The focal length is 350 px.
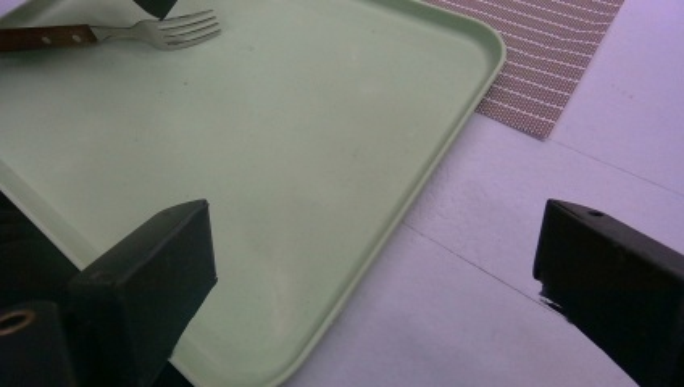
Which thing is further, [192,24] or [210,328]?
[192,24]

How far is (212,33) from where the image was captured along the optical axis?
0.279m

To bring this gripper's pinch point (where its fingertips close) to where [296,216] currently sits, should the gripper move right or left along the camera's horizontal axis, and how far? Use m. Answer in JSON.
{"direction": "left", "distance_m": 0.034}

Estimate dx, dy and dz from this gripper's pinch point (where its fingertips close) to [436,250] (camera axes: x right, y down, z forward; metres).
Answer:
(0.040, 0.023, 0.068)

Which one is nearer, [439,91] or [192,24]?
[439,91]

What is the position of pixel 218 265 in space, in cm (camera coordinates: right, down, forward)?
(-6.4, 3.8, 18.4)

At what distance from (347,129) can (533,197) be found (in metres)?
0.112

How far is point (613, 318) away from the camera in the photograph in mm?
73

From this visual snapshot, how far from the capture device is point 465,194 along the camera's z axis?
7.62 inches

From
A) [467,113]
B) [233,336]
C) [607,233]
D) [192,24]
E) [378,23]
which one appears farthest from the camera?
[192,24]

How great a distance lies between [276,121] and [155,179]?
0.083 meters

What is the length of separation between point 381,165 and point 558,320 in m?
0.116

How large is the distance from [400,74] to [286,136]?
0.288 feet

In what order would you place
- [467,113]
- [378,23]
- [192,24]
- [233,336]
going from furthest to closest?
[192,24] → [378,23] → [467,113] → [233,336]

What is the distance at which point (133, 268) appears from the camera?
0.203ft

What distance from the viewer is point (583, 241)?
0.080 meters

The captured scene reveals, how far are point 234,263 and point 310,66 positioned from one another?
0.480ft

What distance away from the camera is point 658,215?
17.9cm

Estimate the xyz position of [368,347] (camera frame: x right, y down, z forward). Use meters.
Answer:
(0.013, 0.071, 0.161)

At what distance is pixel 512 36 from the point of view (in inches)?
9.67

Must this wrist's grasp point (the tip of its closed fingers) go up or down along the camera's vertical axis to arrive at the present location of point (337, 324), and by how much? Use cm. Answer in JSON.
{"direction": "down", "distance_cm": 5.6}

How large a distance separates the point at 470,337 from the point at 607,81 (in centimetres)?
18.6

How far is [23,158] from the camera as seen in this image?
0.235 metres

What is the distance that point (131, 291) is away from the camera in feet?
0.197

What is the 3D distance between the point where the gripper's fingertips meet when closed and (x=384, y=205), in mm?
80

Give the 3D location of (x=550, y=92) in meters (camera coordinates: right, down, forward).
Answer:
(0.133, -0.064, 0.220)

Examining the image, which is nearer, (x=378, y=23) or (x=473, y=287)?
(x=473, y=287)
